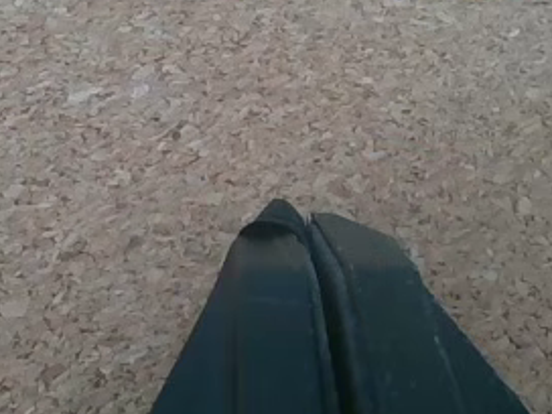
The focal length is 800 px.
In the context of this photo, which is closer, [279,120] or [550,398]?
[550,398]

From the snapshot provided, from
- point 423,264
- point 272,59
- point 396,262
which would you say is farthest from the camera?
point 272,59

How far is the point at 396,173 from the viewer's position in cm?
11.5

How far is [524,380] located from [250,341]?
4.3 centimetres

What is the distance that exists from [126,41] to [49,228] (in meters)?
0.038

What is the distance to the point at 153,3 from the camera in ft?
0.439

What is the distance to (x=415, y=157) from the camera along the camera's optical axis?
0.117 metres

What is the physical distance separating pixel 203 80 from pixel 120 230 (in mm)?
31

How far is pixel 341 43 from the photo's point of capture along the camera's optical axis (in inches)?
5.16

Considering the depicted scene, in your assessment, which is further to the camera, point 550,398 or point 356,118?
point 356,118

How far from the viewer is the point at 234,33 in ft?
0.429

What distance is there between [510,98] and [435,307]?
0.057 meters

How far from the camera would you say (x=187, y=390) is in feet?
0.231

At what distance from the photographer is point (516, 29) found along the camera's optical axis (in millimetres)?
136

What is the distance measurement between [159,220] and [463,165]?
0.045 m

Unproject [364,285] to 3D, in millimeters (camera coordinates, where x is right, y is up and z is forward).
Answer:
(9, -8, 79)

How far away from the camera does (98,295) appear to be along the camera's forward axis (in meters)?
0.099

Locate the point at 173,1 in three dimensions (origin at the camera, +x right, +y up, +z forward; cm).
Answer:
(-1.8, 3.6, 13.5)

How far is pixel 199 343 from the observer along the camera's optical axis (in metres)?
0.077

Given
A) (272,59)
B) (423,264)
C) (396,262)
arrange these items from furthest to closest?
1. (272,59)
2. (423,264)
3. (396,262)

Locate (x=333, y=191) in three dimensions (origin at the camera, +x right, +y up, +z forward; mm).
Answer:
(8, 2, 112)
